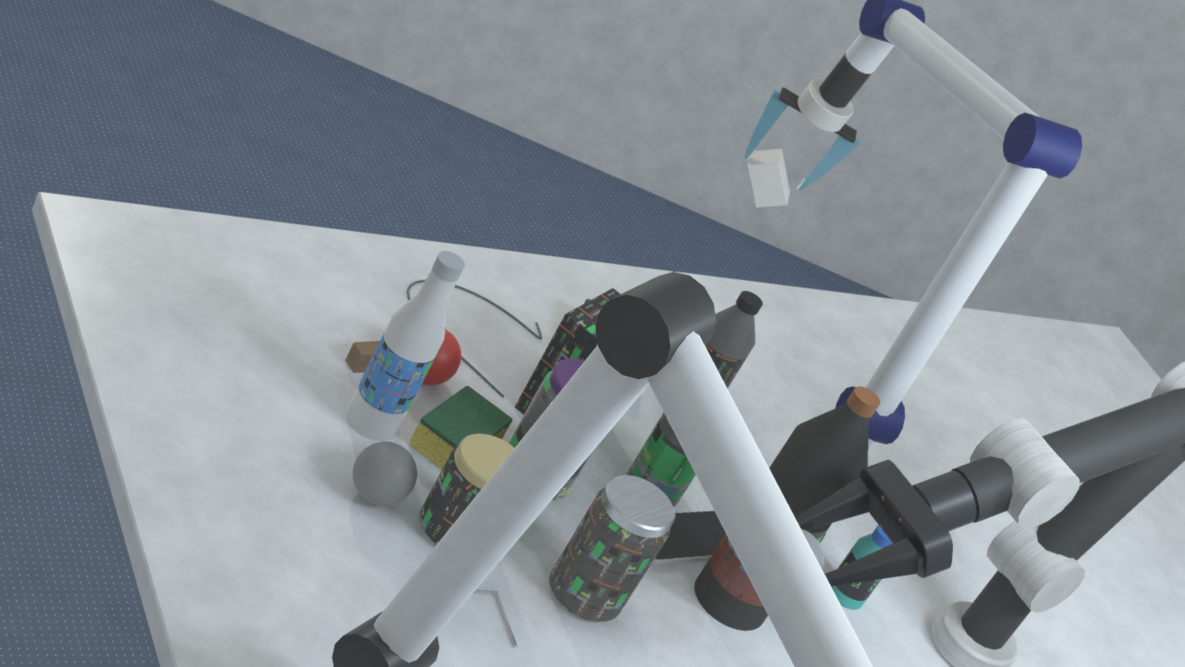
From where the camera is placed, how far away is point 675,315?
1.44m

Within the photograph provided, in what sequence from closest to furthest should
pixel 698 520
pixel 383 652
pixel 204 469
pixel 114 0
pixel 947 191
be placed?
pixel 383 652
pixel 204 469
pixel 698 520
pixel 114 0
pixel 947 191

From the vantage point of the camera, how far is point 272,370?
6.974ft

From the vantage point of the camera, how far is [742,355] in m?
2.36

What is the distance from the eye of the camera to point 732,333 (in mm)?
2344

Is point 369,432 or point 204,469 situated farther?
point 369,432

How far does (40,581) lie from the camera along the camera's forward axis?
298.9cm

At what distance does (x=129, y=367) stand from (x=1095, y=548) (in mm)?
1303

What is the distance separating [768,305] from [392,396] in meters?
0.80

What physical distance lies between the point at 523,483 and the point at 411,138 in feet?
10.00

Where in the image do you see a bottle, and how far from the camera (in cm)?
(405, 355), 204.4 cm

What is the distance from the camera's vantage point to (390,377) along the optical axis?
2.06 metres

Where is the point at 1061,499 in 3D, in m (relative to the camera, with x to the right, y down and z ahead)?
(0.470, 0.167, 1.953)

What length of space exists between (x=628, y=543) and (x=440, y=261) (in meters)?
0.35

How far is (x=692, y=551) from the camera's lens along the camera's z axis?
2.19 meters

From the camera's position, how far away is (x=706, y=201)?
4.83m

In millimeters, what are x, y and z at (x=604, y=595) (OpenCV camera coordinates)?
(13, 269, 2003)

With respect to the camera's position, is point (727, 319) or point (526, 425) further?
point (727, 319)
